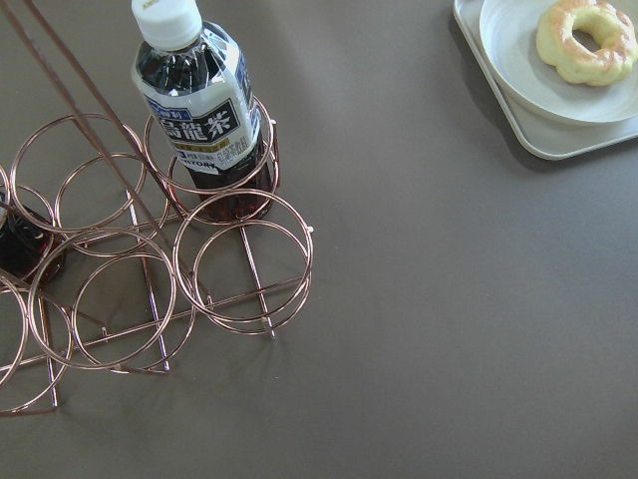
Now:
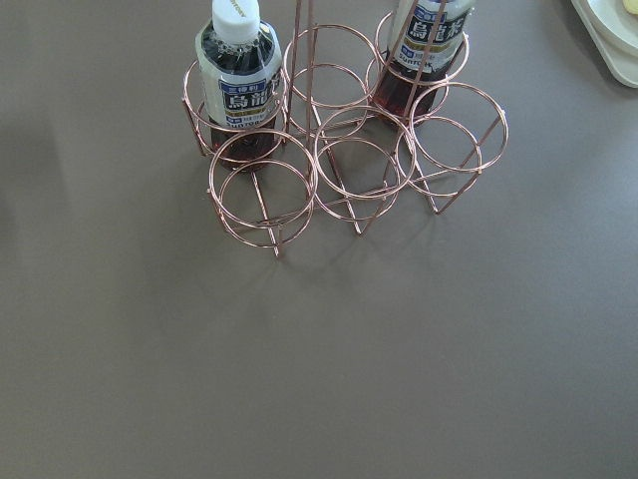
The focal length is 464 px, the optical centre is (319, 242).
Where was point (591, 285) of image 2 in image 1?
[477, 436]
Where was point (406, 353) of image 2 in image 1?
out of view
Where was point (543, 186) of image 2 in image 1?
[420, 296]
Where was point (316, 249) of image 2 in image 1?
[108, 393]
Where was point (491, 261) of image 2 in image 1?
[342, 405]
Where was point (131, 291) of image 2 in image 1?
out of view
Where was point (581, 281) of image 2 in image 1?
[463, 431]
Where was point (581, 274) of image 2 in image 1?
[464, 421]
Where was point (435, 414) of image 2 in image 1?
out of view
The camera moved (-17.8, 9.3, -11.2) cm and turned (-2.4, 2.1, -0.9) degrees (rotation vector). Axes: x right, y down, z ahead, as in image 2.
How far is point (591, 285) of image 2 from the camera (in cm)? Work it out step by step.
Same point in image 1: (477, 436)
Lens distortion: small
Without the rotation = (477, 436) rotated by (2.4, -2.1, 0.9) degrees = (453, 414)
Disparity in x = 453 - 591 = -138 px
Pixels from centre = 453 - 319 = 134 px
Depth = (focal length * move right - pixels from centre * move ahead) / disparity = (464 * (-17.8) - 134 * (-11.2)) / (-138) = (-8259.2 - (-1500.8)) / (-138) = -6758.4 / (-138) = 49.0 cm
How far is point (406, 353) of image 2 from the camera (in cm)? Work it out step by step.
Same point in image 1: out of view, so can't triangulate
Depth by eye: about 45.1 cm
